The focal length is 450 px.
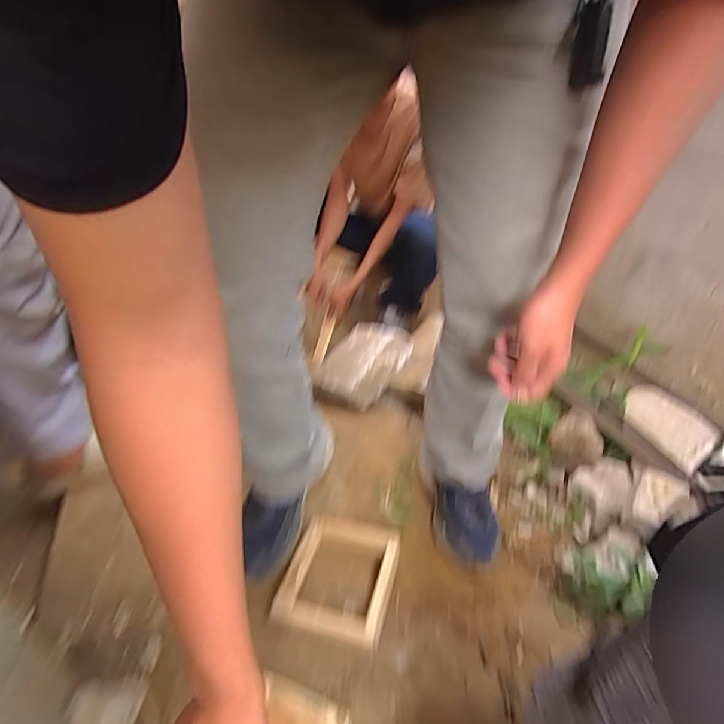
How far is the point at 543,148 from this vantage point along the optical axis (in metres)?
0.47

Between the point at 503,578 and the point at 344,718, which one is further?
the point at 503,578

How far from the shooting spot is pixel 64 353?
913mm

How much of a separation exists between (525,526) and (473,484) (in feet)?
0.55

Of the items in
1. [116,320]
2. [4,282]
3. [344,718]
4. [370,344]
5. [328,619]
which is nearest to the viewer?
[116,320]

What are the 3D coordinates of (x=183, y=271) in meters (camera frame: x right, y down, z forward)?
(-0.101, -0.051, 0.255)

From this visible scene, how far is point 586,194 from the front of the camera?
0.42m

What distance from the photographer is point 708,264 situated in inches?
34.97

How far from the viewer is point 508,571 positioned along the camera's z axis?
0.80 m

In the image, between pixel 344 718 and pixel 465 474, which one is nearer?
pixel 344 718

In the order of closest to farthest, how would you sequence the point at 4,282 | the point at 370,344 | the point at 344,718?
the point at 344,718, the point at 4,282, the point at 370,344

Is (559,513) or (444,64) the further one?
(559,513)

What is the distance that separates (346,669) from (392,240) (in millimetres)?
1025

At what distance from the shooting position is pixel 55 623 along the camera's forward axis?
2.560 ft

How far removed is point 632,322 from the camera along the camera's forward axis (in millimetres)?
1077

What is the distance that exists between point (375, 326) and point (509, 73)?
0.80 meters

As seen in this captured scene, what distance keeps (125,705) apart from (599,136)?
854 mm

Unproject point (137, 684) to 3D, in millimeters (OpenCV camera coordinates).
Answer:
(-309, 444, 622)

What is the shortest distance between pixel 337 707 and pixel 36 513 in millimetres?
855

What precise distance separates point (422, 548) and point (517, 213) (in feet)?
1.90

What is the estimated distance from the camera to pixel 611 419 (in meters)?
1.04

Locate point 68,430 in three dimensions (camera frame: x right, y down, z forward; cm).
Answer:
(-62.8, 14.7, 96.7)

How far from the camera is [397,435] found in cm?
100.7
